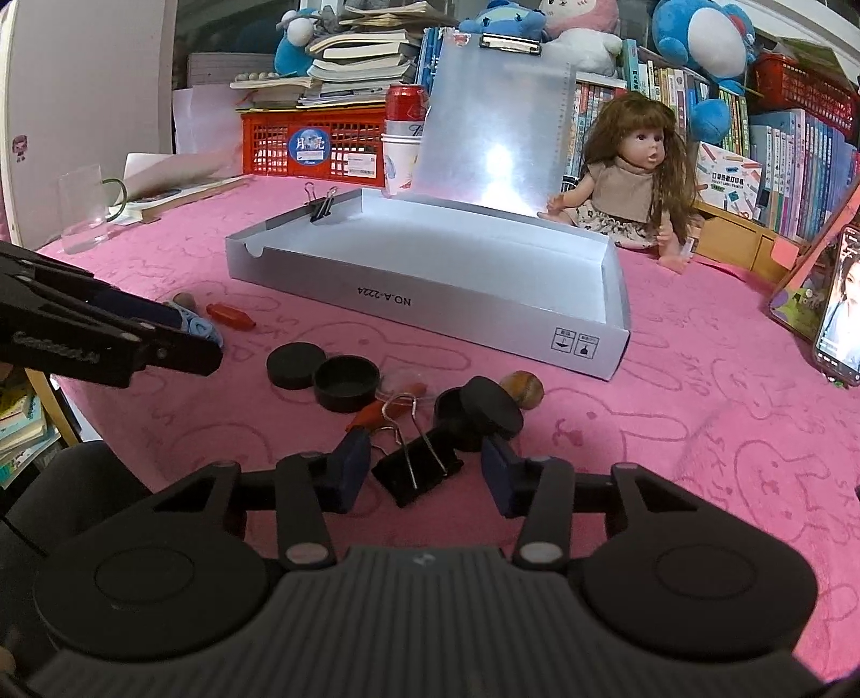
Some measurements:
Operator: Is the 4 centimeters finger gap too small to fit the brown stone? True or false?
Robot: false
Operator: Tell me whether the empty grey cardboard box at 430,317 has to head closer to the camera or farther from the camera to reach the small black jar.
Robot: closer
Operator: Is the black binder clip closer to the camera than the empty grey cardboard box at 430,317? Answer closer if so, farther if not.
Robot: closer
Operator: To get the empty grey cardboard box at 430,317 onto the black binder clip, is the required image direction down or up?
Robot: down
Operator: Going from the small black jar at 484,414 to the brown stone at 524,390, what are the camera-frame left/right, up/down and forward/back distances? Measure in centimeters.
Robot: right: 2.4 centimeters, up: 0.8 centimeters and forward: 2.2 centimeters
